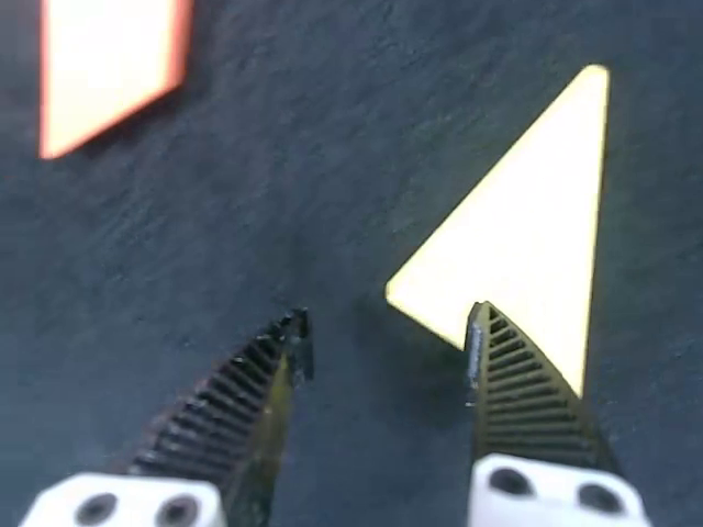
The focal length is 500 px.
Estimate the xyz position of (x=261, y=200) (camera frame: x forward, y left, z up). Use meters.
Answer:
(0.127, 0.021, 0.014)

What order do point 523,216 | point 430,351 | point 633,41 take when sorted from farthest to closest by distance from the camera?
point 430,351 > point 523,216 > point 633,41

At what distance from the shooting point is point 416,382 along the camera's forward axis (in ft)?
0.502

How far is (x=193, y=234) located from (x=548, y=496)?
10.0 cm

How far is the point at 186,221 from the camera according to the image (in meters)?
0.130

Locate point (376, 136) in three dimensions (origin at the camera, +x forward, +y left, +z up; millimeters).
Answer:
(118, -7, 28)

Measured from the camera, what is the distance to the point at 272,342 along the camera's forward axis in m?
0.114

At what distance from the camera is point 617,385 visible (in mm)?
151

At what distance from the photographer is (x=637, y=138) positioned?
4.58 inches

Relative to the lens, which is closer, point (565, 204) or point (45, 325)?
point (565, 204)

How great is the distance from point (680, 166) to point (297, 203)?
0.304 ft

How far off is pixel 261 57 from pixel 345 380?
9.5 centimetres

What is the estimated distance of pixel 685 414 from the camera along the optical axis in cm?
15.5

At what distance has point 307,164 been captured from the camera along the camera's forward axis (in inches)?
4.79

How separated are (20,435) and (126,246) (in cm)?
9.3

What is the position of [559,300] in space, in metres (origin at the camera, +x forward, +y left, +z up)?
(0.138, -0.059, -0.012)

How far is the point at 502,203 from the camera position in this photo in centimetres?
12.5

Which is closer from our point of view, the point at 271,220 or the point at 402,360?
the point at 271,220

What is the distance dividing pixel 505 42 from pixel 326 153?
0.151 ft

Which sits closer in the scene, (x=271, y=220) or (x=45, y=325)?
(x=271, y=220)

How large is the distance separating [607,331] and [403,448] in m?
0.074

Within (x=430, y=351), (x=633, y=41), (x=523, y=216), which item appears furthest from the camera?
(x=430, y=351)

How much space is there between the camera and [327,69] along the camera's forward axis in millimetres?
111
